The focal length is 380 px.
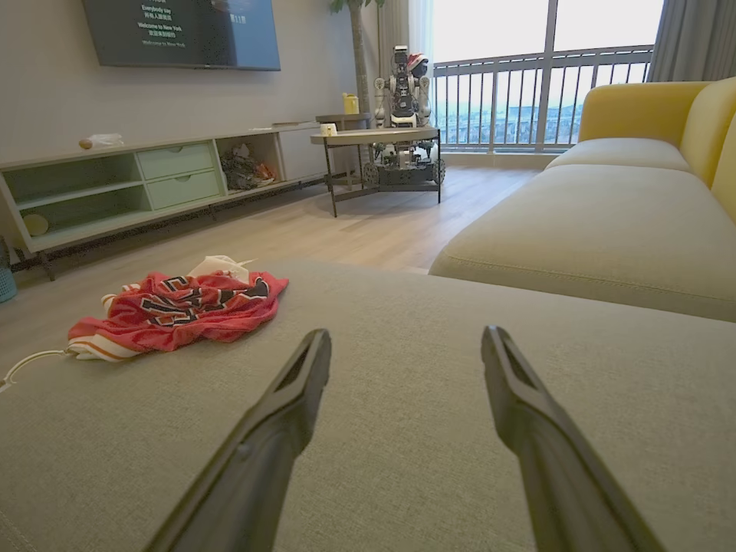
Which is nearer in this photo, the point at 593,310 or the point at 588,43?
the point at 593,310

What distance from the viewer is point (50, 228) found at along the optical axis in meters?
1.914

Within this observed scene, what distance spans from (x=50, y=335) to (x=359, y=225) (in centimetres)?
145.2

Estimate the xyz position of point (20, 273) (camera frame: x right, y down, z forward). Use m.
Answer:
(-1.739, -0.011, 1.991)

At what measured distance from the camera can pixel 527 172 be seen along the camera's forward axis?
339.0 centimetres

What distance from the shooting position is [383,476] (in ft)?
0.768

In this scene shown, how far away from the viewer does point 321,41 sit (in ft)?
10.866

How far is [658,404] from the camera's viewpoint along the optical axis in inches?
9.90

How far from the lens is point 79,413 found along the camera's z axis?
1.129 feet

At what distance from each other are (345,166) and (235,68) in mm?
1078

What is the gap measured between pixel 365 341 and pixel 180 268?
5.447 ft

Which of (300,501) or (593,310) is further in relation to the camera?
(593,310)

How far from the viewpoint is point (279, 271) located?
605mm

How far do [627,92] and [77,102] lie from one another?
313.1 cm

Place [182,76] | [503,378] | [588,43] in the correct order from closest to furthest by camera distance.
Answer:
[503,378], [182,76], [588,43]

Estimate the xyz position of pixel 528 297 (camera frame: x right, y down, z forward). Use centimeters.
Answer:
(19.7, 2.6, 45.0)

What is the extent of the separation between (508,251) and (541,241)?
6.4 centimetres

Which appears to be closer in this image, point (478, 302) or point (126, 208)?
point (478, 302)

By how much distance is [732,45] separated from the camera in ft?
8.079

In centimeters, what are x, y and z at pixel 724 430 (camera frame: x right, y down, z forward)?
(24.0, 10.3, 22.2)

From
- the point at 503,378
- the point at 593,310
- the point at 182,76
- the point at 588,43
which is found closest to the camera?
the point at 503,378

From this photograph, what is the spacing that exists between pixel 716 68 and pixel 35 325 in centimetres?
424.1

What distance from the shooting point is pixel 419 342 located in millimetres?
362
